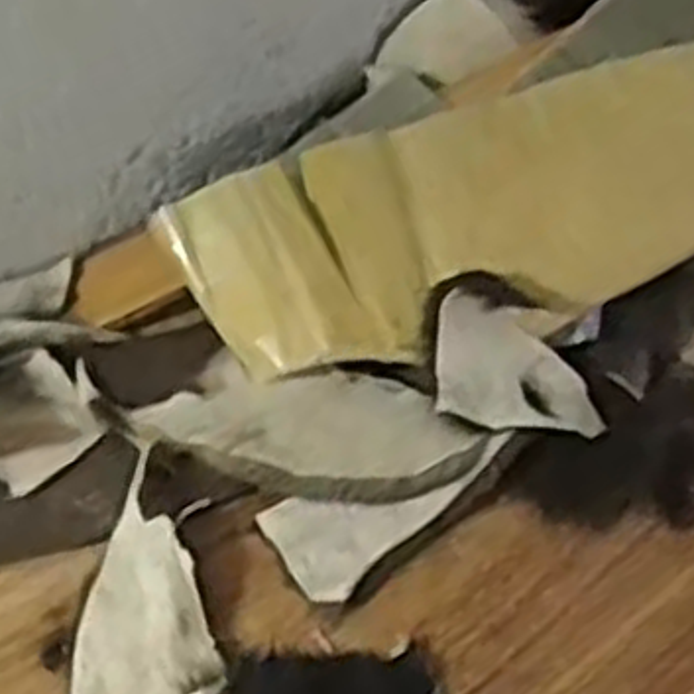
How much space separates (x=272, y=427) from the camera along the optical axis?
0.674 m

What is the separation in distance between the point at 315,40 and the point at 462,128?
101 millimetres

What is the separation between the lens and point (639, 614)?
0.607 meters

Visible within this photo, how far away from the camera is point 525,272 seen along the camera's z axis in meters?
0.703

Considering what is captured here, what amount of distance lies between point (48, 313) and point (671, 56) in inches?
14.61

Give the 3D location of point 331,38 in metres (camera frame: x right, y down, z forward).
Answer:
(-0.009, -0.178, 0.777)

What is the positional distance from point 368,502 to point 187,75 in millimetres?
251

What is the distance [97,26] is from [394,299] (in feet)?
0.649

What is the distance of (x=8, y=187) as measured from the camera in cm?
68.9

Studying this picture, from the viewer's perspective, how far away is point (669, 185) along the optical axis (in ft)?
2.380

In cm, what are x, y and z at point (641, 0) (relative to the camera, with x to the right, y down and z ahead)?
(16.9, -19.9, 76.2)

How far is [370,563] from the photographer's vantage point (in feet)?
2.027

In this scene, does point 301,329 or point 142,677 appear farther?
point 301,329

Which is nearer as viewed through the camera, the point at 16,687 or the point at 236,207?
the point at 16,687

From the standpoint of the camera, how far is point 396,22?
801 mm

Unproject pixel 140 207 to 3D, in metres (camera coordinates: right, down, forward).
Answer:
(-0.113, -0.077, 0.754)

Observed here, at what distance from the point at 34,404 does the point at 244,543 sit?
132mm

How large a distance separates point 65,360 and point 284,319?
0.114m

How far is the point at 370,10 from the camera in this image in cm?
79.1

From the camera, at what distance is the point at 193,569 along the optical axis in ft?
1.957

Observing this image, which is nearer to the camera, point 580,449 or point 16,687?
point 16,687
